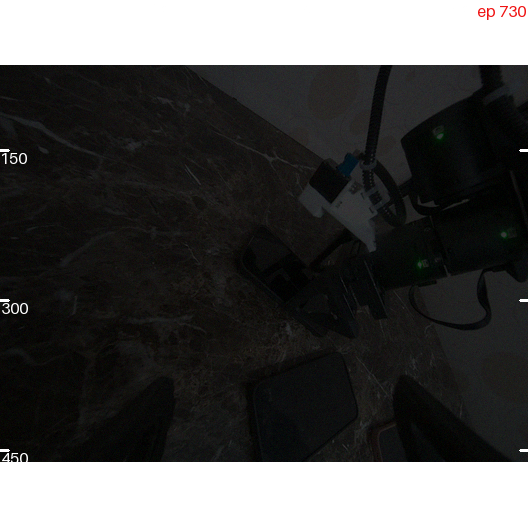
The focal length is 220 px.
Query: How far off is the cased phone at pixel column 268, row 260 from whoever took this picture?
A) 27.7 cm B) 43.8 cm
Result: A) 27.7 cm
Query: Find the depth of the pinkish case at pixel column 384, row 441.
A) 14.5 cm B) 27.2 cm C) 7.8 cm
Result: B) 27.2 cm
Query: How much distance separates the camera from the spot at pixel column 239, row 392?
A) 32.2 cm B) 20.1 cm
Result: B) 20.1 cm
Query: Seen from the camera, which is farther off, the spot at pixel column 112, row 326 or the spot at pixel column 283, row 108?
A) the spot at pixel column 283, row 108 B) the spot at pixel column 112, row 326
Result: A) the spot at pixel column 283, row 108
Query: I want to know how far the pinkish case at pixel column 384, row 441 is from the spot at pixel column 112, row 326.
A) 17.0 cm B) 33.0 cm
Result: B) 33.0 cm
